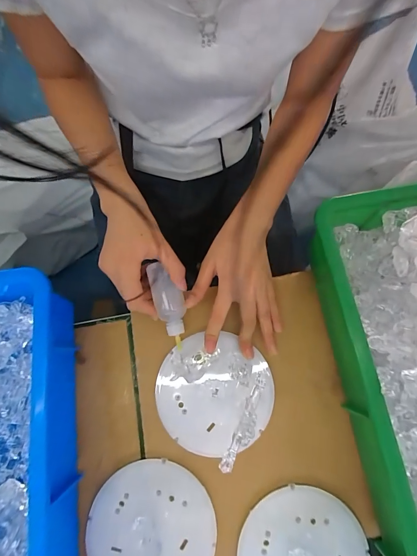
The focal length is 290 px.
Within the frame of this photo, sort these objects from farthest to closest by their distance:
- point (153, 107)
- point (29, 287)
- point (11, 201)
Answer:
point (11, 201)
point (153, 107)
point (29, 287)

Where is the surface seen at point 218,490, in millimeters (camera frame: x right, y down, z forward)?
(11, 227, 312)

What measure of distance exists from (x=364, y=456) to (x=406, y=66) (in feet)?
2.734

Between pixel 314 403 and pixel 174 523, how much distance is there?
0.192 metres

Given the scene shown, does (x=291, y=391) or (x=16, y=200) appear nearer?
(x=291, y=391)

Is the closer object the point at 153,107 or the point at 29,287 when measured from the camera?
the point at 29,287

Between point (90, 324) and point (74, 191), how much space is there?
657 mm

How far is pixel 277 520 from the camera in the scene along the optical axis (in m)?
0.304

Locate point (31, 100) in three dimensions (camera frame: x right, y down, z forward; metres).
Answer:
(-0.907, -0.905, 1.496)

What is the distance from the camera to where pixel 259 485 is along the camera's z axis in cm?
31.4

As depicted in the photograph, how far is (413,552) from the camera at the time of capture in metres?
0.227

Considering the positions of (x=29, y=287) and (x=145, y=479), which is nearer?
(x=29, y=287)

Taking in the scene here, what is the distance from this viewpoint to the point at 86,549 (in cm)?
30.0

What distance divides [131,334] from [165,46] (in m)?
0.293

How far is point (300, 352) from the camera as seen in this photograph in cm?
34.3

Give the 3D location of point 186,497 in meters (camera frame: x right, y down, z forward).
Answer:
(-0.023, 0.232, 0.308)

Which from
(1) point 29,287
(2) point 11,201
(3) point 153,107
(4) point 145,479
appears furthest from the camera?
(2) point 11,201

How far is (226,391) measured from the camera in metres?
0.321

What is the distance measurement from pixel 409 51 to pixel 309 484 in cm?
89.7

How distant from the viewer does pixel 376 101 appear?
0.737 m

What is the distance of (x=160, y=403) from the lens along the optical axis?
13.04 inches

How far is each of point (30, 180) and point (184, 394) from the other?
0.766 metres

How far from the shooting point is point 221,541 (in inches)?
11.83
